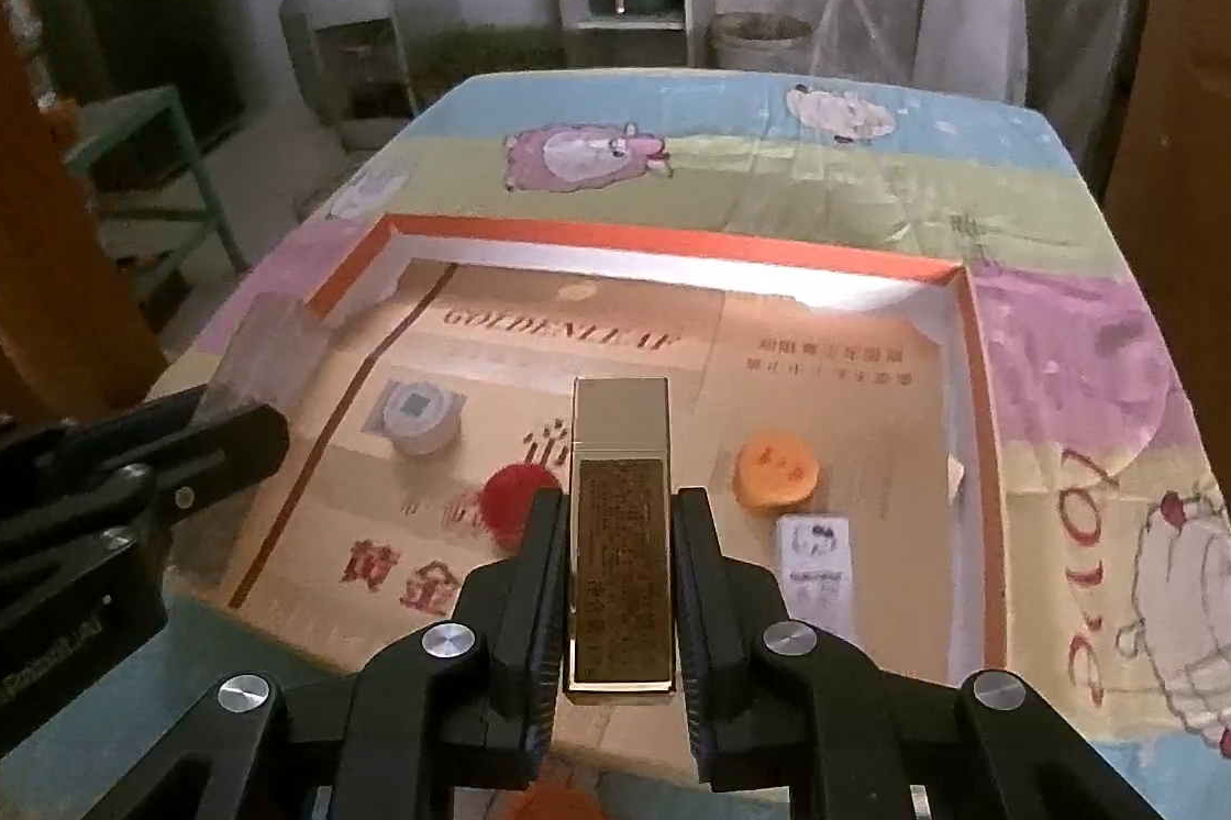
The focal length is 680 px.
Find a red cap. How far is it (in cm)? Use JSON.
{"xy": [511, 494], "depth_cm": 23.0}
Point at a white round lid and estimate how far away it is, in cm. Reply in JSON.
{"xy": [418, 417], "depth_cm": 25.9}
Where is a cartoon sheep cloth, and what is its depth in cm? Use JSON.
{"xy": [1054, 230], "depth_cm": 35.6}
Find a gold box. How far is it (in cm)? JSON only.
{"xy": [621, 527], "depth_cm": 10.5}
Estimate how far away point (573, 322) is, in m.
0.318
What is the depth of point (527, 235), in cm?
33.8
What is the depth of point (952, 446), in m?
0.240
